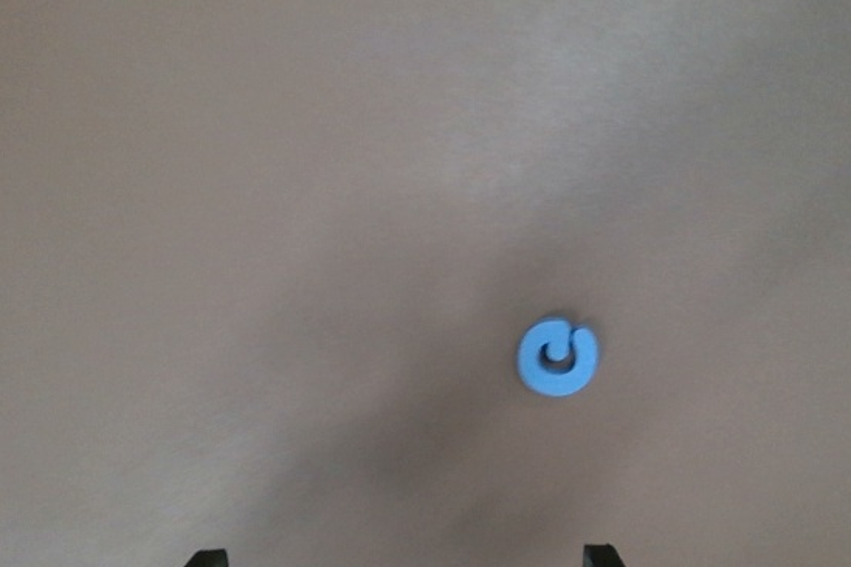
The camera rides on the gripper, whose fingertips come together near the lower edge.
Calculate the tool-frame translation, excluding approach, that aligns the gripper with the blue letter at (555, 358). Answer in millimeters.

Move the gripper 56 mm right and 41 mm up.

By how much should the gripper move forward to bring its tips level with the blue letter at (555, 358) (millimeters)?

That'd be 87 mm.

